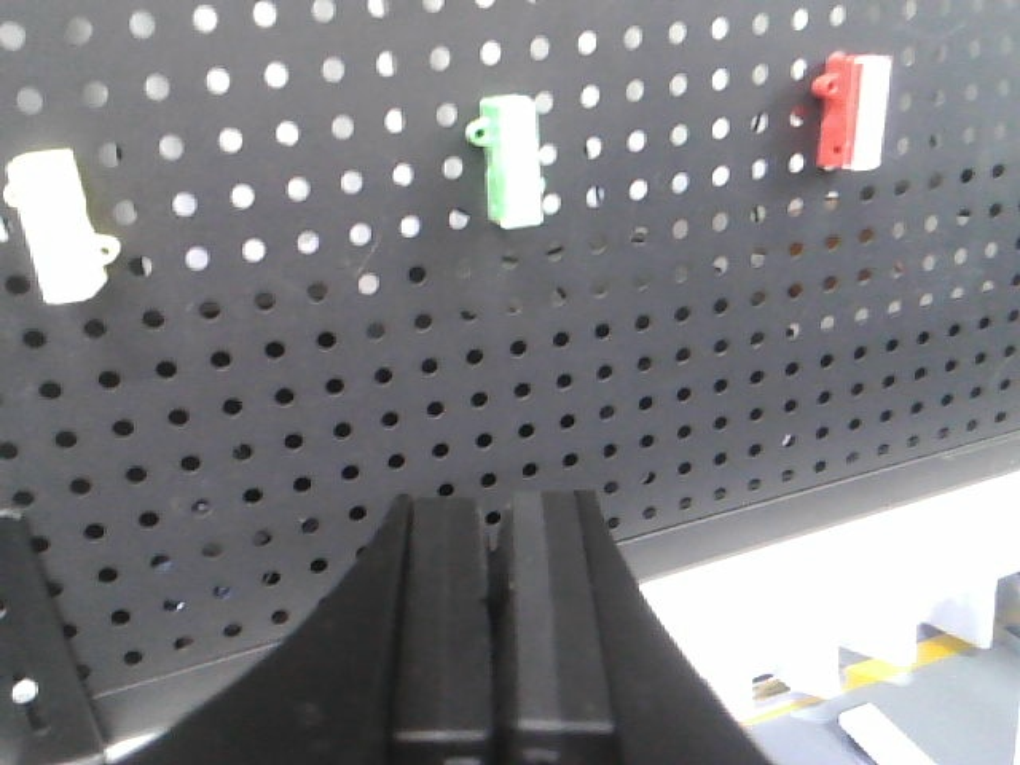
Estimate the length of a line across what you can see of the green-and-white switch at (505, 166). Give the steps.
Actual size ≈ 4.0 cm
Edges: (499, 97), (512, 228)
Size in pixels = √((512 - 499)² + (228 - 97)²) = 132 px
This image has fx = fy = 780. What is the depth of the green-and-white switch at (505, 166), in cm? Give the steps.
Distance from the camera = focal length · actual size / size in pixels = 780 · 4.0 / 132 = 23.6 cm
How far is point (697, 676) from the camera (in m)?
0.074
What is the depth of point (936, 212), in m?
0.322
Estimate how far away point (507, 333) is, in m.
0.275
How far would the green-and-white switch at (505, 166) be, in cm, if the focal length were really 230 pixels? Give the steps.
Distance from the camera = focal length · actual size / size in pixels = 230 · 4.0 / 132 = 7.0 cm
